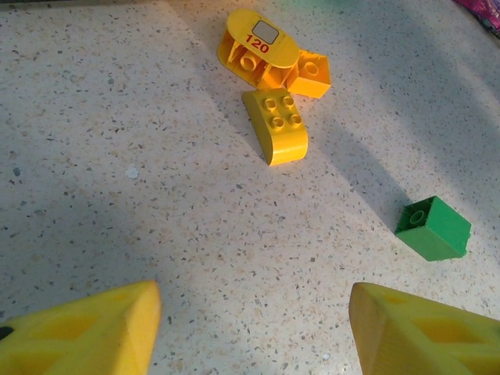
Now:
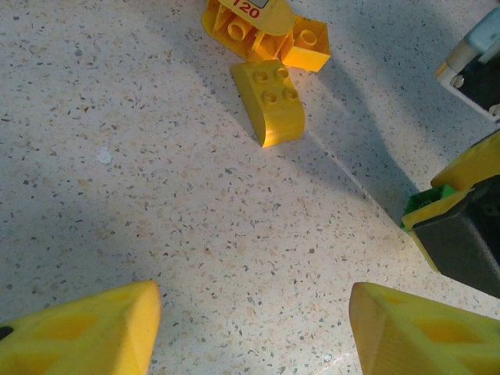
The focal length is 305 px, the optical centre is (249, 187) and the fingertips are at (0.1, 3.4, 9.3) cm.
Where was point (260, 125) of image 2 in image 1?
[268, 146]
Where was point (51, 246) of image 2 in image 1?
[86, 249]
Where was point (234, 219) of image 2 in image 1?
[244, 230]
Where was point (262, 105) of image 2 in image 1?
[270, 129]
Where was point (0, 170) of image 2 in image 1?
[45, 182]
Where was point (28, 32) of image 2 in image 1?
[69, 64]
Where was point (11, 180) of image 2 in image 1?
[53, 191]
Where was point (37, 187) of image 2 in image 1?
[74, 197]
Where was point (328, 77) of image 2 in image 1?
[329, 103]
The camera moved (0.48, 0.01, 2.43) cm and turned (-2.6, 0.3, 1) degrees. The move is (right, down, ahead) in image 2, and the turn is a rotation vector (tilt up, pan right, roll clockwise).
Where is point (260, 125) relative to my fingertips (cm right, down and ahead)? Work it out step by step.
Same point in image 1: (268, 146)
Lens distortion: small
With the camera's turn undone = (268, 146) rotated by (2.6, -0.3, -1) degrees = (266, 132)
Disparity in y = 132 - 125 = 7 px, too small to triangulate
Depth ≈ 20.0 cm
Right of the camera = (x - centre x) · depth / focal length = (260 - 249) · 20.0 / 305 = 0.7 cm
Down from the camera = (y - centre y) · depth / focal length = (125 - 187) · 20.0 / 305 = -4.1 cm
Offset = (right, down, depth) - fingertips = (0.7, -4.1, 20.0) - (0.1, 3.4, 9.3) = (0.6, -7.5, 10.7) cm
Would the fingertips close on that exact spot? no
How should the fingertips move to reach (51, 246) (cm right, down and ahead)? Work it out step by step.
Same point in image 1: (86, 249)
Lens distortion: small
With the camera's turn undone = (86, 249) rotated by (2.6, -0.3, -1) degrees = (86, 238)
Disparity in x = 86 - 51 = 35 px
Pixels from centre = 86 - 249 = -163 px
Depth = (focal length · move right - pixels from centre · move ahead) / disparity = (305 · 0.48 - (-163) · 2.43) / 35 = (146.4 - (-396.09)) / 35 = 542.49 / 35 = 15.5 cm
Right of the camera ≈ -10.2 cm
Down from the camera ≈ 3.1 cm
Offset = (right, down, depth) - fingertips = (-10.2, 3.1, 15.5) - (0.1, 3.4, 9.3) = (-10.3, -0.3, 6.2) cm
Would the fingertips close on that exact spot? no
